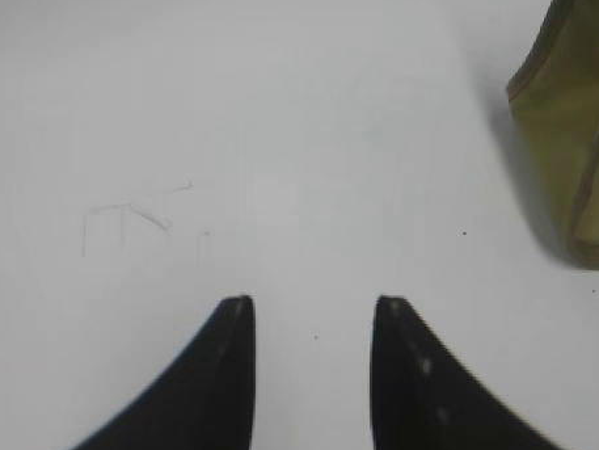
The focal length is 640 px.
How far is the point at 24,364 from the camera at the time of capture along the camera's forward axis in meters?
0.369

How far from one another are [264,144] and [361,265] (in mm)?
125

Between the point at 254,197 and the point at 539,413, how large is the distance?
0.708 feet

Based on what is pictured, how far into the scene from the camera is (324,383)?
14.18 inches

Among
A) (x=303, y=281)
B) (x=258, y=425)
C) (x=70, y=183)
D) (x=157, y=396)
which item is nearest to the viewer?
(x=157, y=396)

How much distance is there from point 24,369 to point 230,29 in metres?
0.330

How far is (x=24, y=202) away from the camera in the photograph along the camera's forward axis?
1.443 ft

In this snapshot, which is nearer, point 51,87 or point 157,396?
point 157,396

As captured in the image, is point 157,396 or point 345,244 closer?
point 157,396

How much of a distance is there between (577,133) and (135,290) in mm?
289

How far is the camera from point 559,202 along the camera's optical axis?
0.408 m

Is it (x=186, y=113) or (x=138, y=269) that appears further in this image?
(x=186, y=113)

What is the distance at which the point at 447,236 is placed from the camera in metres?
0.420

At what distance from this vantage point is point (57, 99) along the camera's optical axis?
504 mm

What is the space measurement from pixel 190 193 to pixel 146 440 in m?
0.376

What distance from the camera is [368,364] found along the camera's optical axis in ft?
1.206

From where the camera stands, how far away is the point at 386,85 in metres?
0.512

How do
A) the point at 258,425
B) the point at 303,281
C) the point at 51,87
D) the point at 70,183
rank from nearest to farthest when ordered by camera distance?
the point at 258,425 → the point at 303,281 → the point at 70,183 → the point at 51,87

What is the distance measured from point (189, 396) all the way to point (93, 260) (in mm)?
346

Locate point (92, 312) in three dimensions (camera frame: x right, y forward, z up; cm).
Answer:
(-12.2, 38.8, -5.1)

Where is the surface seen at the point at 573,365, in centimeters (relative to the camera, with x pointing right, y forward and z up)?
(15.0, 36.5, -7.6)

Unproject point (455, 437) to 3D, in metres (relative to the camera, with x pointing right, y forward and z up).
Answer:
(0.018, 0.077, -0.024)

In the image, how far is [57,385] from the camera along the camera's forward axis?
0.362m
